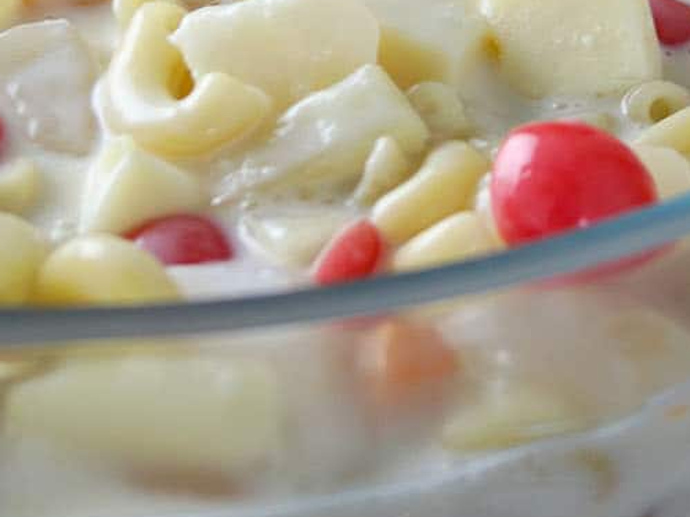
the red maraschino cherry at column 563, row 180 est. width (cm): 1.5
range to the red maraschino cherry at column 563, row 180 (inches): 16.0
